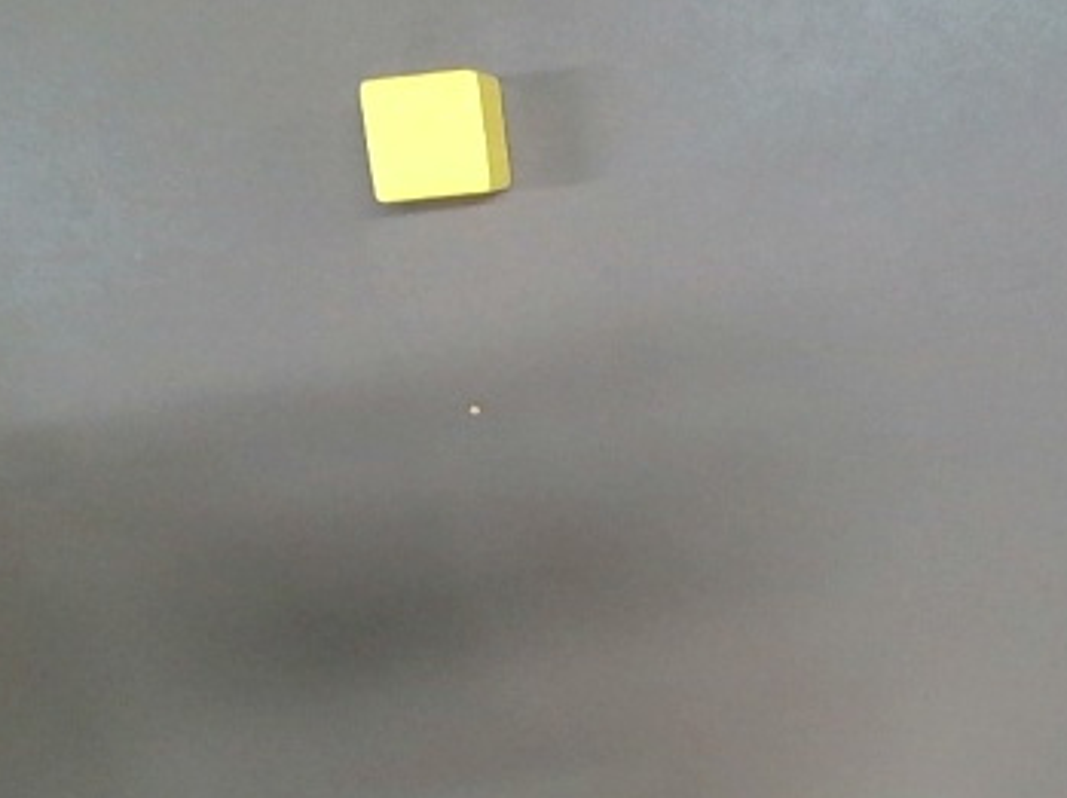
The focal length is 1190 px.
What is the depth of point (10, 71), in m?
0.535
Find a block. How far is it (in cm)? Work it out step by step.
Pixel: (435, 126)
Edges: (368, 143), (502, 128)
Apparent span = √((502 − 368)² + (143 − 128)²) = 135 px
Actual span ≈ 5.4 cm
Distance from the camera = focal length × actual span / apparent span = 1190 × 5.4 / 135 = 47.6 cm
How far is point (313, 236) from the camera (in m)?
0.549
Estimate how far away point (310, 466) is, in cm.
57.7
